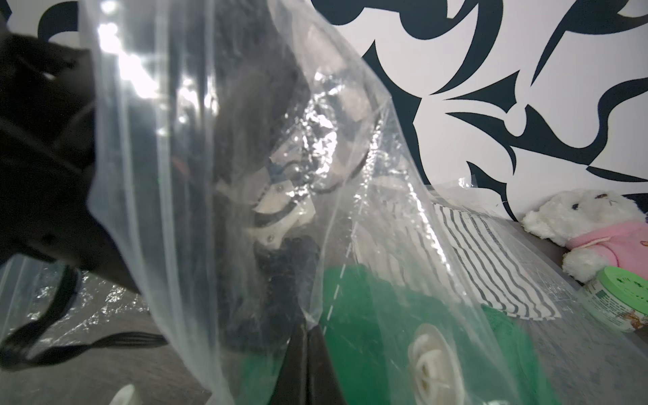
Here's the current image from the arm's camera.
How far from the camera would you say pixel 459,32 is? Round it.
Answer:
About 0.38 m.
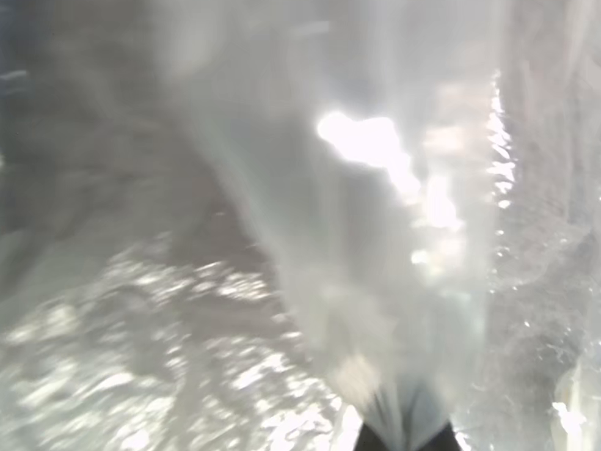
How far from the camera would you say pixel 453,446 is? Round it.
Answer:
About 0.08 m.
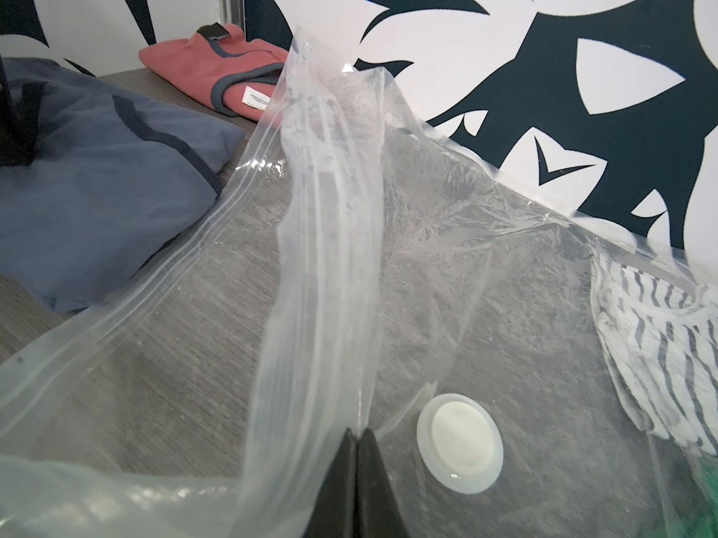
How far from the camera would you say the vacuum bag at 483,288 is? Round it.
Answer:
About 0.28 m.
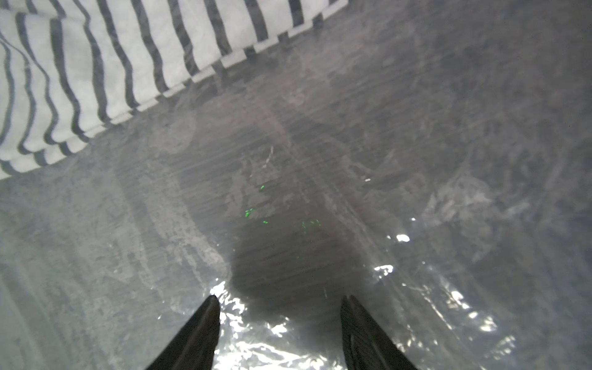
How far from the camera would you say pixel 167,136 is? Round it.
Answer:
About 0.11 m.
